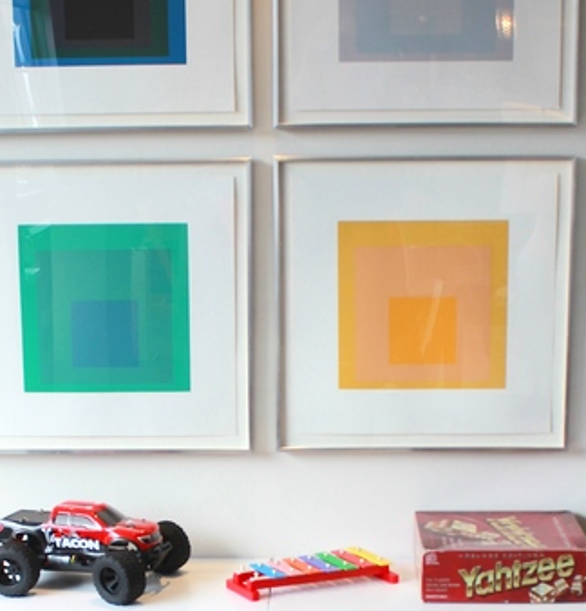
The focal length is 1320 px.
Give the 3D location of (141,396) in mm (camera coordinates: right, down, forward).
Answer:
(-269, 163, 2349)

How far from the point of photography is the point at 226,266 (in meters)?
2.32

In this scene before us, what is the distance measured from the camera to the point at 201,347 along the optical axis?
92.1 inches

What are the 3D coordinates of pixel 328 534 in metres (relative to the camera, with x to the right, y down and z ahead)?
(0.06, 0.42, 2.39)

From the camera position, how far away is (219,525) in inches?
93.9

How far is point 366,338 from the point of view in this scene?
234cm

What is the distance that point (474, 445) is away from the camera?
2.34m

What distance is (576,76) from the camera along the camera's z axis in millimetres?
2283

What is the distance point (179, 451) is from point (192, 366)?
0.16 m

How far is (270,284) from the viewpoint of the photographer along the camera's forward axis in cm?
234

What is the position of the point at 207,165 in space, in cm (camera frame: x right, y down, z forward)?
(-15, -24, 230)

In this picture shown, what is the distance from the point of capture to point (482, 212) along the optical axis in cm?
231

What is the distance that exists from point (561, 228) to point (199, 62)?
0.68 meters

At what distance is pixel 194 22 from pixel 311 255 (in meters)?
0.44

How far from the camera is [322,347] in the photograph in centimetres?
234

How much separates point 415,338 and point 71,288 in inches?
24.0

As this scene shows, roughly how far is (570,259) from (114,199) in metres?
0.80

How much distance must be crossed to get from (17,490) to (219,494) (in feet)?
1.21
